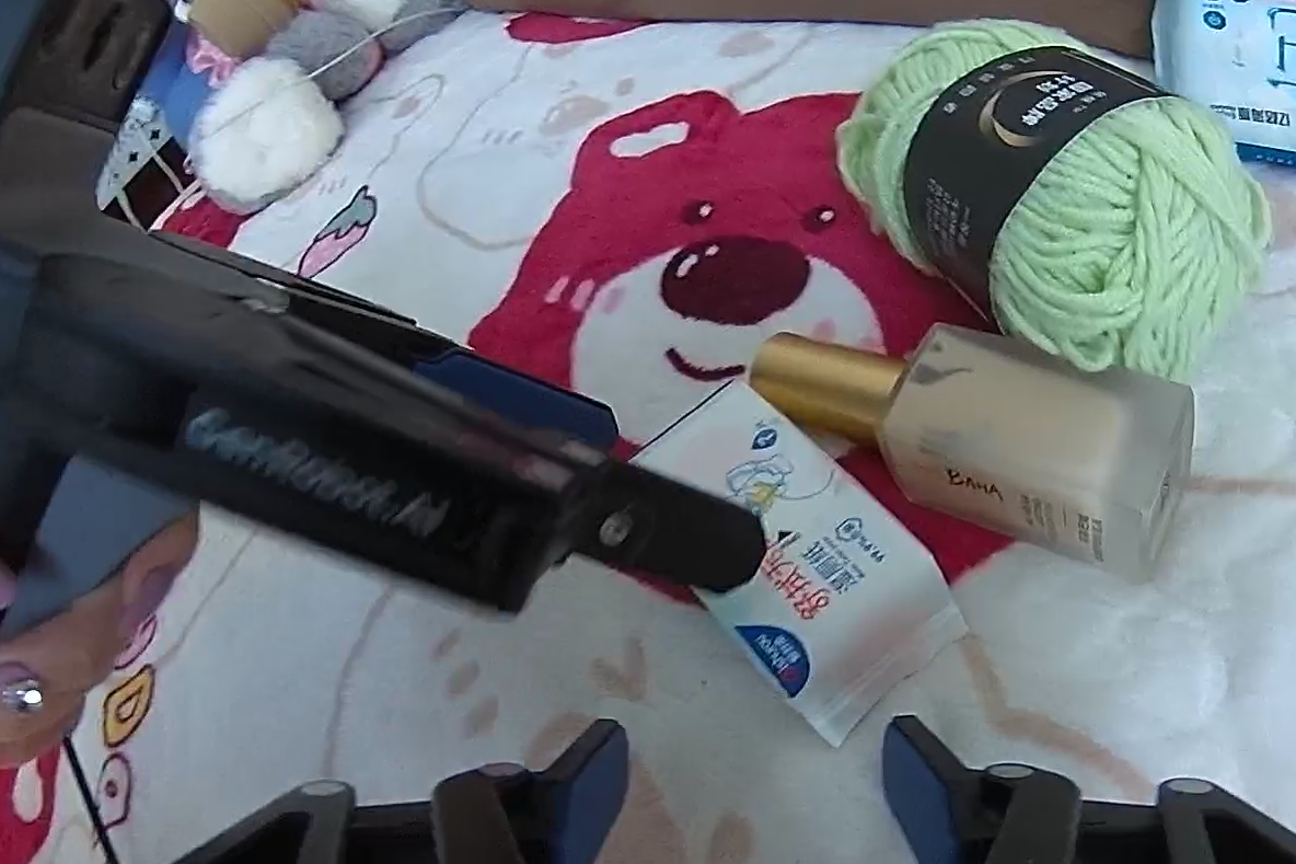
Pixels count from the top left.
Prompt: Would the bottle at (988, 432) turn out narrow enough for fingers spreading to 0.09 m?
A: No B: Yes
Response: B

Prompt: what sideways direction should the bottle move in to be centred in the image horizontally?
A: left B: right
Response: A

